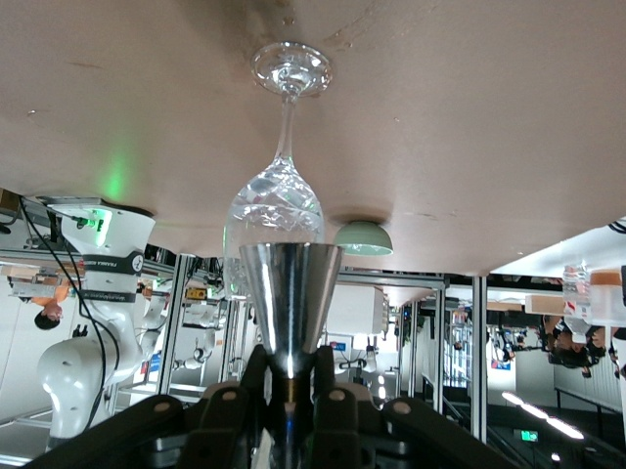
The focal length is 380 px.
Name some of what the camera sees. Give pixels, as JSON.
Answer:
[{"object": "glass bowl", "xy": [276, 207]}]

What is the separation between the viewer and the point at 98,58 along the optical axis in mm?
325

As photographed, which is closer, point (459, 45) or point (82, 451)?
point (82, 451)

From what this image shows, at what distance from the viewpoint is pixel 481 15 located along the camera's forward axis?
248mm

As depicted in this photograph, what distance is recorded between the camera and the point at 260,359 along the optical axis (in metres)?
0.147

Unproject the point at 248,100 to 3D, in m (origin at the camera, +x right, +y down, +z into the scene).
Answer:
(-0.066, -0.137, 0.373)

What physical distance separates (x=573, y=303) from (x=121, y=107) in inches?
49.36

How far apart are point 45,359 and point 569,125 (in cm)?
92.1

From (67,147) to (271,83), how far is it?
0.364 metres

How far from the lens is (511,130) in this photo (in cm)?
38.7

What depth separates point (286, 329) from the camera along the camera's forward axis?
0.134m

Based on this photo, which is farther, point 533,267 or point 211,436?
point 533,267

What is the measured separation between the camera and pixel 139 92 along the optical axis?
0.374m

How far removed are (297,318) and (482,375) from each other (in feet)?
4.665

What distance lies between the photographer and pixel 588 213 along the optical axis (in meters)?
0.622

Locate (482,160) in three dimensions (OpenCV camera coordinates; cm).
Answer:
(20.4, -9.6, 46.3)

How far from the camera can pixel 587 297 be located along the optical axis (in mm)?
1131

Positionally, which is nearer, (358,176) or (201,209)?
(358,176)
